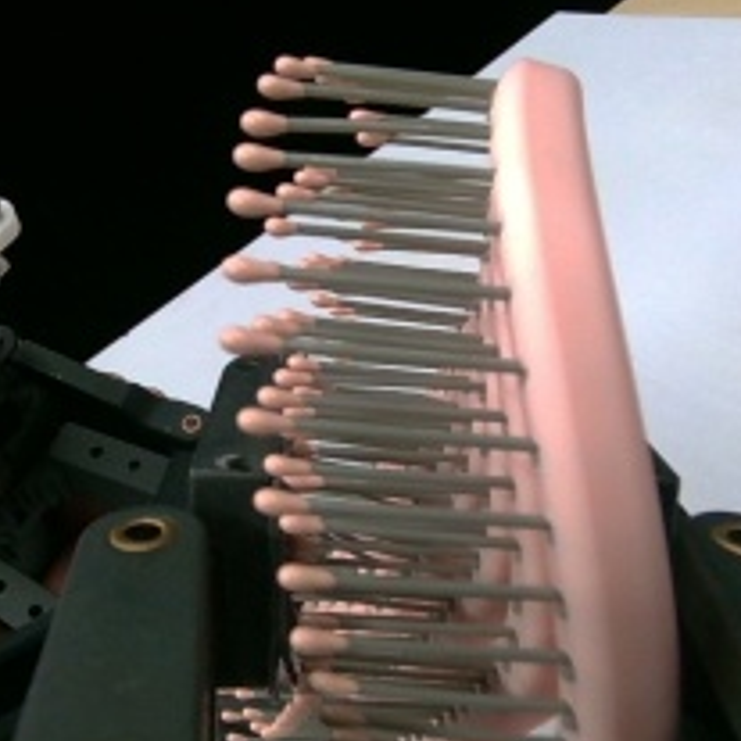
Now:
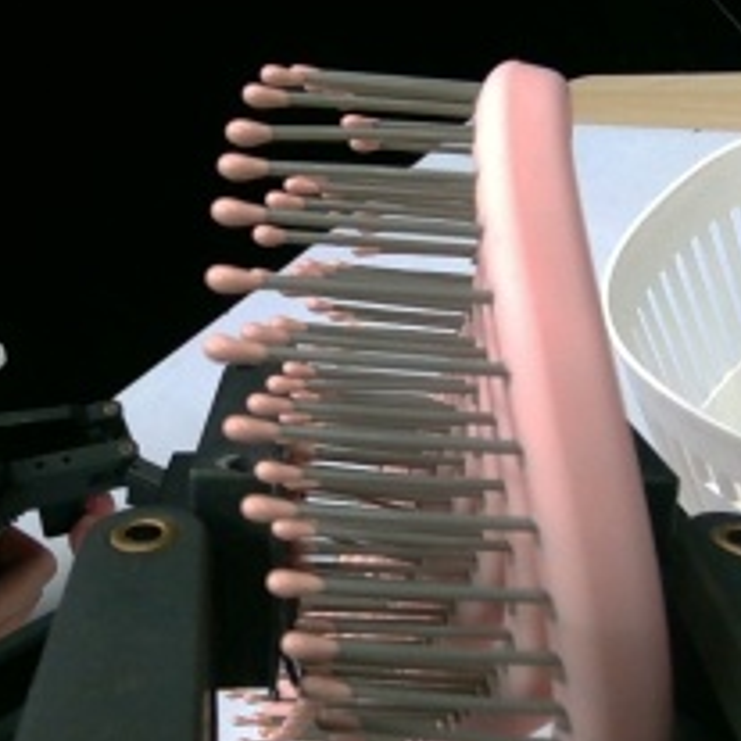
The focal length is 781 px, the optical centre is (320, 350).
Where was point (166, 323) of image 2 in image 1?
[201, 237]
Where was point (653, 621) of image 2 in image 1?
on the gripper
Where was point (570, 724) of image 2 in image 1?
on the gripper
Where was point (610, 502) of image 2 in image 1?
on the gripper
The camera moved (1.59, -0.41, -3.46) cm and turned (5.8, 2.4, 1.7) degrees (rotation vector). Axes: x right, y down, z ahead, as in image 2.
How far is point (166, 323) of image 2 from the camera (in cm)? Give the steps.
Match in image 1: (201, 237)
Lens distortion: small
Without the rotation = (201, 237) rotated by (-5.8, -2.4, -1.7) degrees = (166, 320)
Shift in y = 320 - 323 = -3 px, too small to triangulate
Depth ≈ 109.7 cm
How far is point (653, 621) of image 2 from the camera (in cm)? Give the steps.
Match in image 1: it moves with the camera, so can't triangulate
Depth ≈ 5.9 cm
